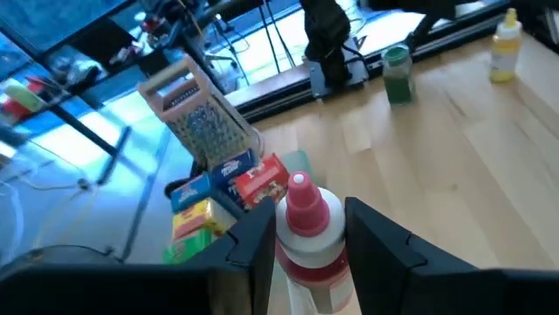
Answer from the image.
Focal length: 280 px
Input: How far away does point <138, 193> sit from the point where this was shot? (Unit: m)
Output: The distance from the camera to point <138, 193> is 2.233 meters.
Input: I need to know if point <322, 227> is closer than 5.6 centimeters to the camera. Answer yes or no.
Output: no
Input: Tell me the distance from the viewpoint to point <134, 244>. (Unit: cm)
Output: Point <134, 244> is at a depth of 188.2 centimeters.
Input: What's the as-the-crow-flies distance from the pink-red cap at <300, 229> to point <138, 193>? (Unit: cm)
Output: The direct distance between the pink-red cap at <300, 229> and point <138, 193> works out to 243.7 centimeters.
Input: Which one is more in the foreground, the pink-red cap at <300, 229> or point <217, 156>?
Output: For the pink-red cap at <300, 229> versus point <217, 156>, closer to the camera is the pink-red cap at <300, 229>.
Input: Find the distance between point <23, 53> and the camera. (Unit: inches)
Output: In this image, the depth of point <23, 53> is roughly 100.4 inches.
